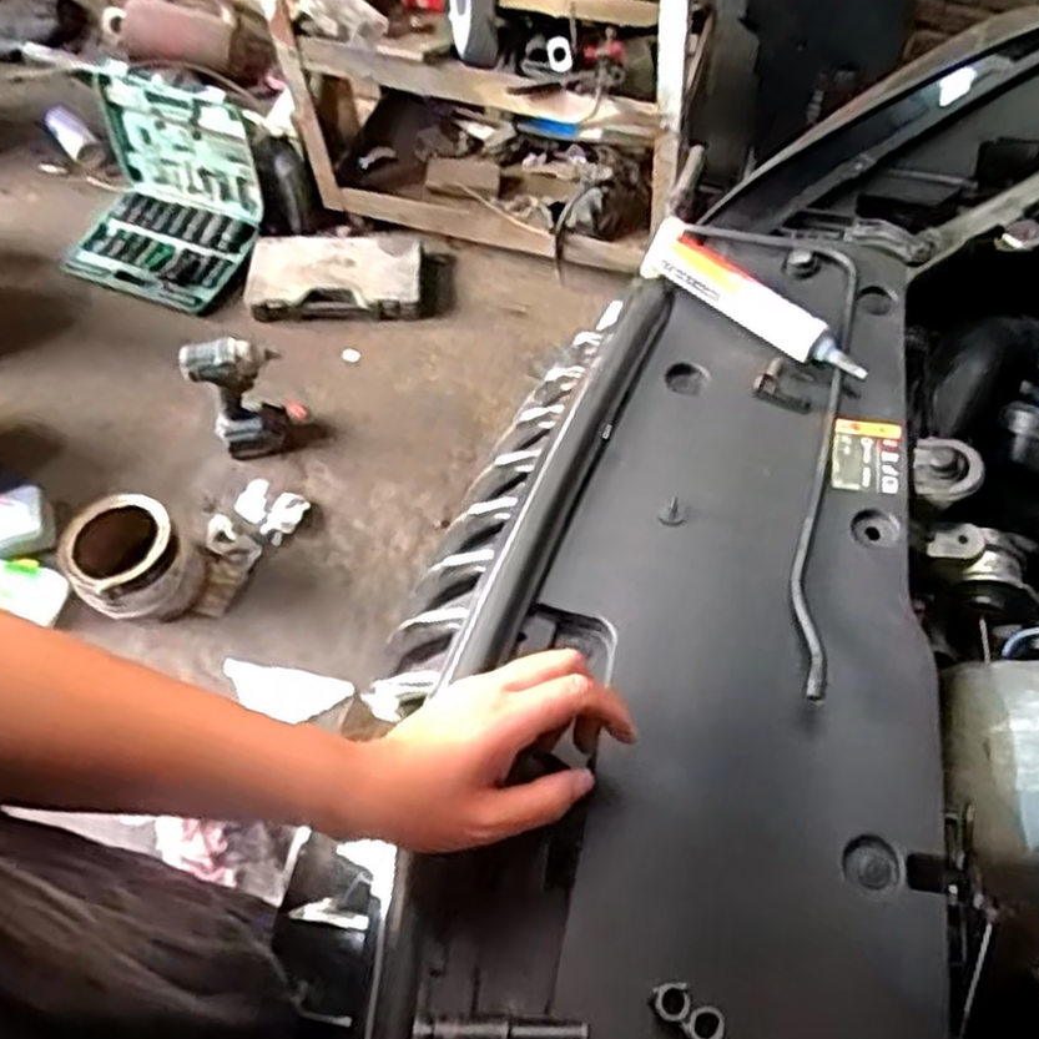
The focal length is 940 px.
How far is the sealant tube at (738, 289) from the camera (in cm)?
70.1
